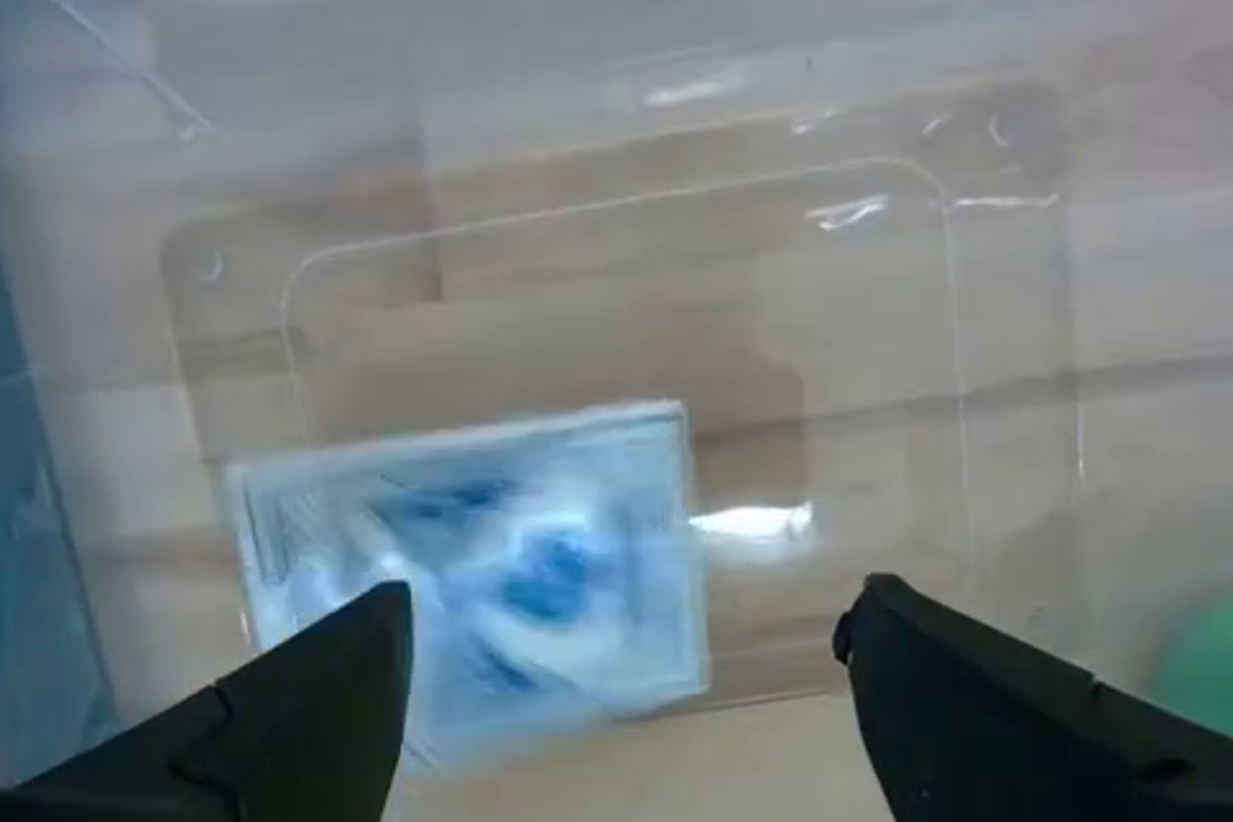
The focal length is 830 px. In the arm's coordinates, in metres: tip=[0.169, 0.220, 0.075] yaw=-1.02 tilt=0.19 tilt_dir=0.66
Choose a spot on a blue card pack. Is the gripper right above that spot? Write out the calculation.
Blue card pack: at (519, 514)
Where the gripper would land: (607, 511)
Offset right in the picture ≈ -0.018 m
Offset up in the picture ≈ 0.001 m
Picture right, in the arm's axes = (cos(yaw), sin(yaw)) = (cos(-1.02), sin(-1.02)) = (0.523, -0.852)
Picture up, in the arm's axes = (-sin(yaw), cos(yaw)) = (0.852, 0.523)
Move = offset right * picture right + offset up * picture up = -0.018 * (0.523, -0.852) + 0.001 * (0.852, 0.523) = (-0.009, 0.016) m
Goal = tip + move = (0.169, 0.220) + (-0.009, 0.016) = (0.160, 0.236) m
Length of the move = sqrt((-0.009)^2 + 0.016^2) = 0.018 m
Lined up (within 0.02 m)? 0.018 < 0.02, so yes
